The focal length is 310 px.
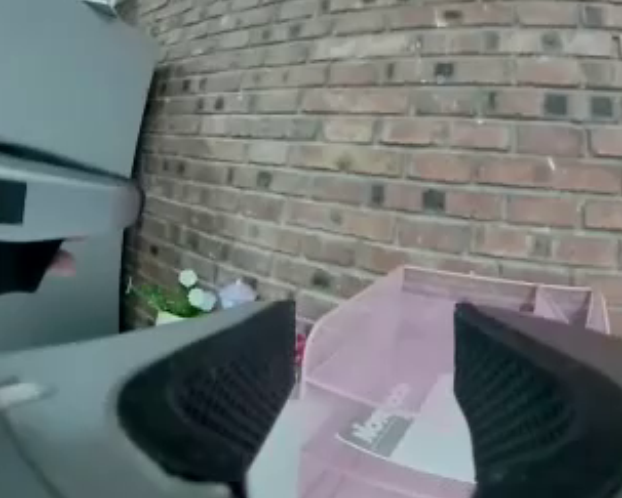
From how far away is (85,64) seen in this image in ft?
1.975

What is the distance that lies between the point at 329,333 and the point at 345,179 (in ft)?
1.134

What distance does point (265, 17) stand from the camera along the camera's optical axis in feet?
2.081

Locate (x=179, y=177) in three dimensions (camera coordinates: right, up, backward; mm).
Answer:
(-360, 178, -818)

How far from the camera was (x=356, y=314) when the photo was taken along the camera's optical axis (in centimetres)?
35.5

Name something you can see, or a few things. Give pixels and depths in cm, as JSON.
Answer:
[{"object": "organizer", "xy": [405, 441], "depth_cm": 30.3}]

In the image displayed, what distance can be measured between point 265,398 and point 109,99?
2.915 ft

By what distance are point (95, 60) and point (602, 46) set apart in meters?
1.098

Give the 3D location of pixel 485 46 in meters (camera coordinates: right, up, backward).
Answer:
(0.299, 0.341, -0.401)

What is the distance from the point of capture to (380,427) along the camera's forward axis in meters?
0.323

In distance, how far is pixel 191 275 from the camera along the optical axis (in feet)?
2.357

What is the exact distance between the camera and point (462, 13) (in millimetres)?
408

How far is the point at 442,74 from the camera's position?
0.450 metres

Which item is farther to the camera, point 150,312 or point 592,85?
point 150,312

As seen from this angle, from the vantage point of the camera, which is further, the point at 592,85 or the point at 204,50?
the point at 204,50

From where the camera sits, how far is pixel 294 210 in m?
0.637

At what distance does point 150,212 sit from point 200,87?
0.390 meters

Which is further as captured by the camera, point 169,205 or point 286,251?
point 169,205
